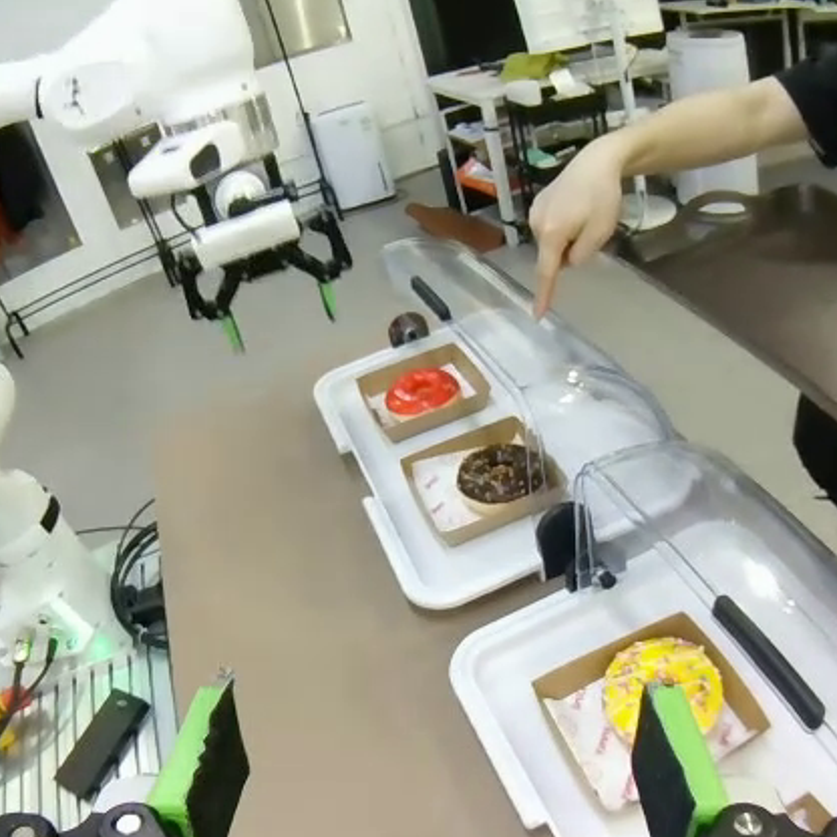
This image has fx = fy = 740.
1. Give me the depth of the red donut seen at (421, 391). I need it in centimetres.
Estimated at 87.8 cm.
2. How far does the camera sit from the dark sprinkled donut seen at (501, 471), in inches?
Looks like 29.9 in.
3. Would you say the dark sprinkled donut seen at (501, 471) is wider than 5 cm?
Yep.
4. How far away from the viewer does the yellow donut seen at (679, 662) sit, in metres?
About 0.531 m from the camera.
